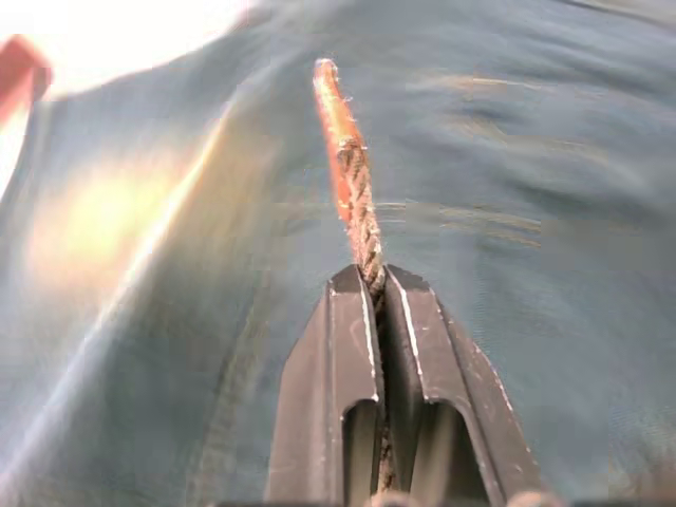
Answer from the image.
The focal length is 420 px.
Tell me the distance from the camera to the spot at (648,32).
Along the camera's viewing axis, the spot at (648,32) is 17.2 cm out.

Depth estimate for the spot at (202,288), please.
The depth of the spot at (202,288) is 17.6 cm.

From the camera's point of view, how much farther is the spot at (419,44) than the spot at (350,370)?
Along the optical axis, the spot at (419,44) is offset behind the spot at (350,370) by 13.7 cm.

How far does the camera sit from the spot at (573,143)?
The estimated depth of the spot at (573,143) from the camera is 15.7 cm.

